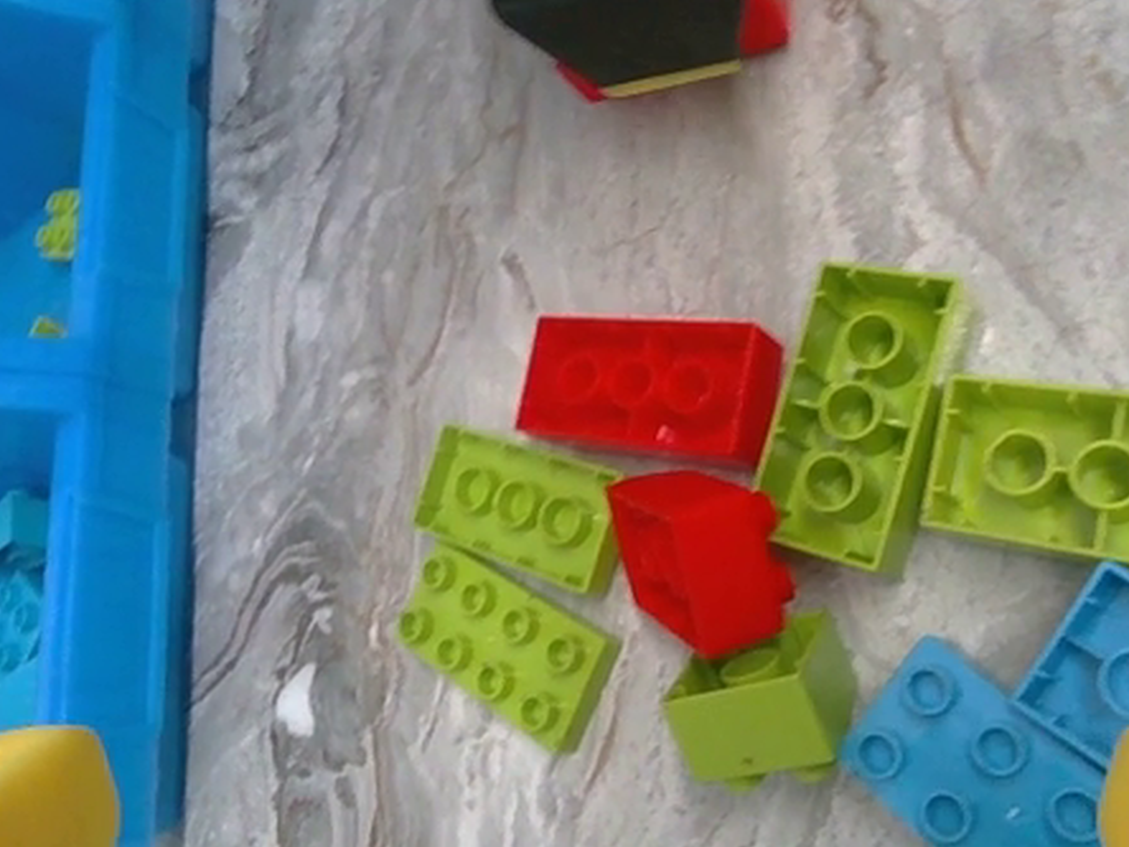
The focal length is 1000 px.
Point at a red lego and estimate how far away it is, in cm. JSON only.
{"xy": [649, 387], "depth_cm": 24.4}
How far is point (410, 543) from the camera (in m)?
0.301
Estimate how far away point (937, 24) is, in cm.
24.8
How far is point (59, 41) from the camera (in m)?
0.372
